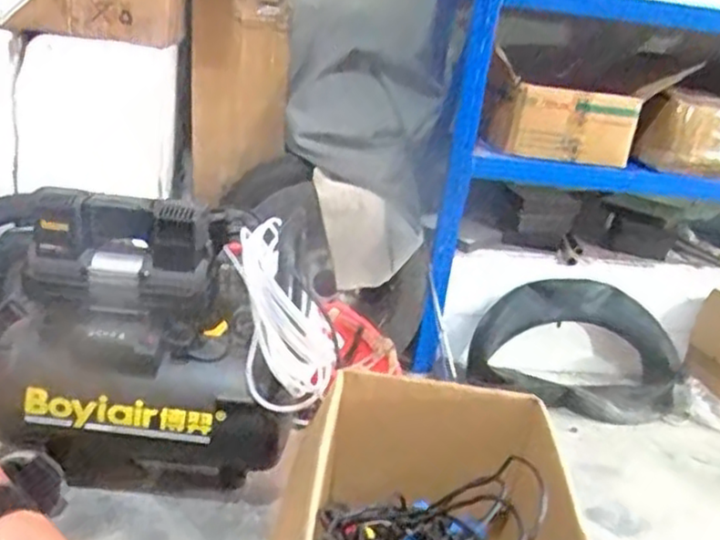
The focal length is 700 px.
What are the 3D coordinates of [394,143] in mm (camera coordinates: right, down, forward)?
(81, -299, 1668)

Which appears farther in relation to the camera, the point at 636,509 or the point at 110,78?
the point at 110,78

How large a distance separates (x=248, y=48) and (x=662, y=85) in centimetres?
87.3

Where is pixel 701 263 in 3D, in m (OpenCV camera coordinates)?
(0.858, -0.017, 1.771)

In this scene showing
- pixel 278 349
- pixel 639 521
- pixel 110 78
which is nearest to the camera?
pixel 278 349

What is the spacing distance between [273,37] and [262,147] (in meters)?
0.238

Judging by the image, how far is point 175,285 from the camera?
1.085 meters

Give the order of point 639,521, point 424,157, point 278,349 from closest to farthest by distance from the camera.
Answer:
point 278,349 < point 639,521 < point 424,157

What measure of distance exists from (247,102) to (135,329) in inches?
25.81

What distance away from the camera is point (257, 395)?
1082 millimetres

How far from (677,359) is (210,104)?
119.1cm

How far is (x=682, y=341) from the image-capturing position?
1.670 meters

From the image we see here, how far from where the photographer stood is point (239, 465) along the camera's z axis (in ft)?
3.520

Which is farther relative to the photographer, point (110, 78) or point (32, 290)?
point (110, 78)

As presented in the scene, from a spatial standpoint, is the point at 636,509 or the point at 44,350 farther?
the point at 636,509

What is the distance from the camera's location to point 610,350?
5.617ft

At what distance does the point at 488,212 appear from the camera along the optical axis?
5.775 feet

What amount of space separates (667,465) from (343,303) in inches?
29.73

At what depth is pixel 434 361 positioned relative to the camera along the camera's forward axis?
1.556 metres

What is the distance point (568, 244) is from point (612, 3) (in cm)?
56.5

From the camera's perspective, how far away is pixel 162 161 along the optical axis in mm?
1595

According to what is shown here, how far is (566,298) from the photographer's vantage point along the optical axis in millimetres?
1623

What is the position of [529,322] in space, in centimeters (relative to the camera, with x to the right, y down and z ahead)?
(40.2, 12.4, 166.7)
